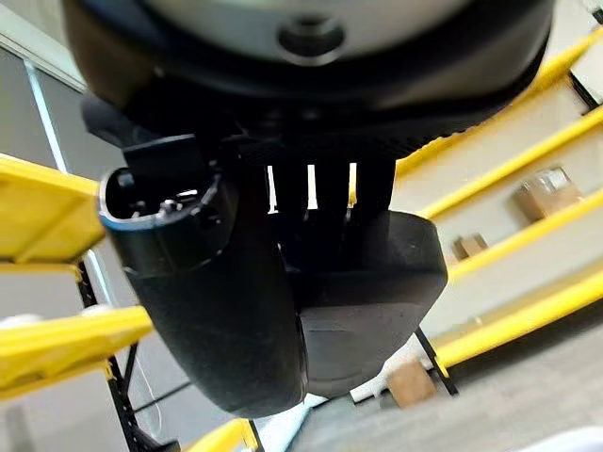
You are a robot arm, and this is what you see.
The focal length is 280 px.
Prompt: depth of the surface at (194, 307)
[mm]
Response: 73

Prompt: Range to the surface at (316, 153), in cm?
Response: 6.5

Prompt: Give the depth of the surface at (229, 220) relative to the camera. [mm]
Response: 64

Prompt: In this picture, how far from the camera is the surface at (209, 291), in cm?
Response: 7.1

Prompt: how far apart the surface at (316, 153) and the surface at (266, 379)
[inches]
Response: 3.0

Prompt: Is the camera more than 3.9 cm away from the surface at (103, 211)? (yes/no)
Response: Yes.

